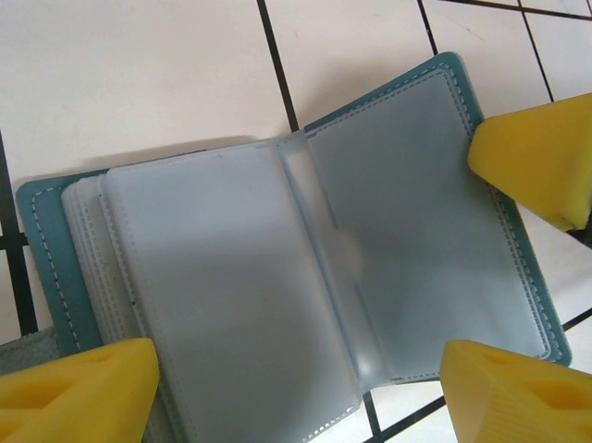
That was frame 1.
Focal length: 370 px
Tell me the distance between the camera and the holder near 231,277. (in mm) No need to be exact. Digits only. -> 113
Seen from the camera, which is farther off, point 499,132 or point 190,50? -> point 190,50
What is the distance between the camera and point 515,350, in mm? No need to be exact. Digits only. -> 110
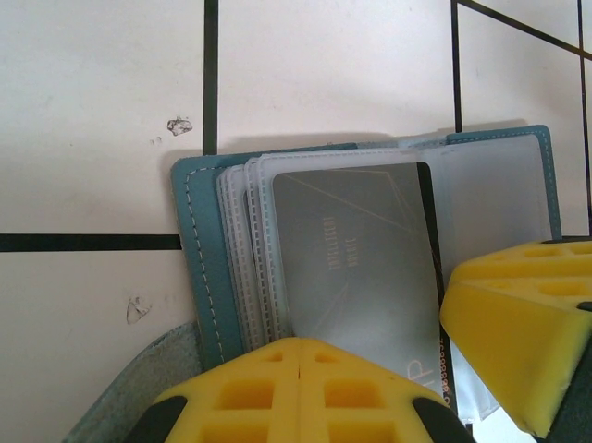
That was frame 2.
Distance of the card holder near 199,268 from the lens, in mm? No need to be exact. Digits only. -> 89
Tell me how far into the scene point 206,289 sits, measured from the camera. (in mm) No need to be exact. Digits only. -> 90
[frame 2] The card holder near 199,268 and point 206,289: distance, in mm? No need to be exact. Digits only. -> 6
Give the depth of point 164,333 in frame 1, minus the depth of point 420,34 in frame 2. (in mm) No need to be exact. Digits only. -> -40
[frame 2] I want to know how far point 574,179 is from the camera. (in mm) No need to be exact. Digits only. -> 184
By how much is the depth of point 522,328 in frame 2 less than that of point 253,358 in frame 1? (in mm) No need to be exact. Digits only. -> 22
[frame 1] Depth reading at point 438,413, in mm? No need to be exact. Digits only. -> 152
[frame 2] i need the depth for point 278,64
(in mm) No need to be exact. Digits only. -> 110
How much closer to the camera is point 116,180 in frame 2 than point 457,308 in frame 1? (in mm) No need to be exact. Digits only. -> 30
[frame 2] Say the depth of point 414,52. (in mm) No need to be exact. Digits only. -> 136
